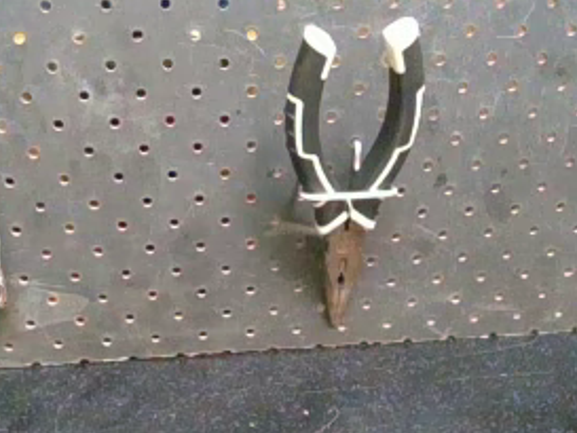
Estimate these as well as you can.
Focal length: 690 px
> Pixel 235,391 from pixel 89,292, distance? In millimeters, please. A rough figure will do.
93 mm.
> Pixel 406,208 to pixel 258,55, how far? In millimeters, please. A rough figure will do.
113 mm.
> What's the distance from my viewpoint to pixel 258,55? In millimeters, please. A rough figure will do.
322 mm.
